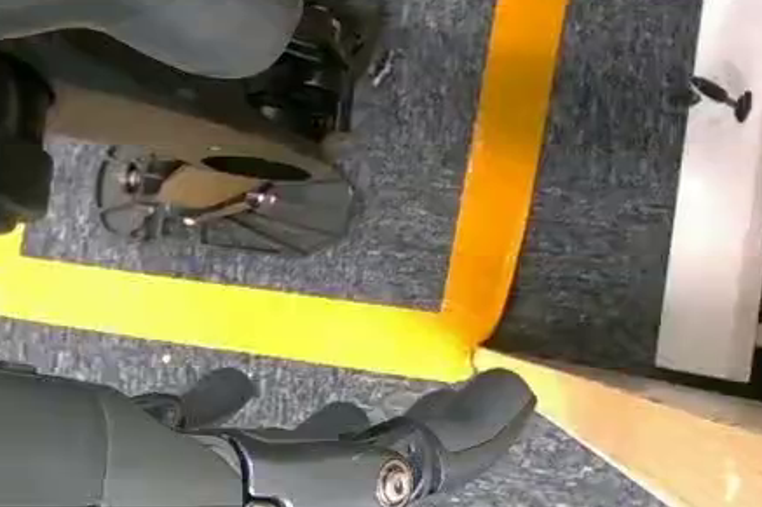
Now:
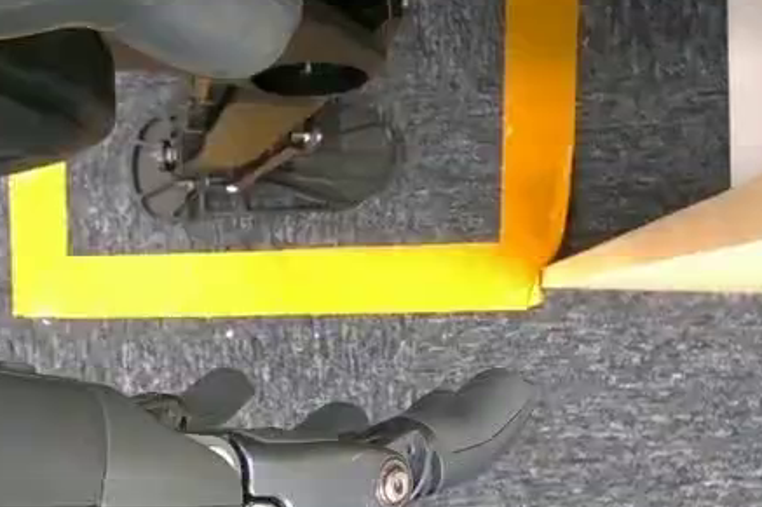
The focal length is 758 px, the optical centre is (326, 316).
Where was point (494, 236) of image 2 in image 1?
[435, 306]
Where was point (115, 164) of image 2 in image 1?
[82, 173]
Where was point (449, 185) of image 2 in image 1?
[400, 250]
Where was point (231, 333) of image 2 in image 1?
[167, 358]
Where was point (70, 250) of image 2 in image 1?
[23, 250]
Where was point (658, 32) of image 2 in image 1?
[619, 139]
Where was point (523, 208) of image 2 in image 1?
[468, 283]
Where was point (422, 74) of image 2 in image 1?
[392, 139]
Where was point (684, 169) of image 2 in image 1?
[623, 273]
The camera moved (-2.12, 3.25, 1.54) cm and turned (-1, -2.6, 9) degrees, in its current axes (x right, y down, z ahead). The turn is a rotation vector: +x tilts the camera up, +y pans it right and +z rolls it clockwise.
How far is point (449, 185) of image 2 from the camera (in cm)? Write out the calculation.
Same point in image 1: (400, 250)
Lens distortion: small
Without the rotation = (400, 250) rotated by (1, 2.6, -9) degrees = (423, 223)
Disparity in y = 223 − 185 = 38 px
Pixels from centre = 223 − 316 = -93 px
Depth = (focal length × move down − pixels from centre × move ahead) / disparity = (758 × 3.25 − (-93) × 1.54) / 38 = (2463.5 − (-143.22)) / 38 = 2606.72 / 38 = 68.6 cm
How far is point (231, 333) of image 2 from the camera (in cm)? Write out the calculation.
Same point in image 1: (167, 358)
Lens distortion: small
Without the rotation = (167, 358) rotated by (1, 2.6, -9) degrees = (210, 366)
Disparity in y = 366 − 333 = 33 px
Pixels from centre = 366 − 316 = 50 px
Depth = (focal length × move down − pixels from centre × move ahead) / disparity = (758 × 3.25 − 50 × 1.54) / 33 = (2463.5 − 77) / 33 = 2386.5 / 33 = 72.3 cm
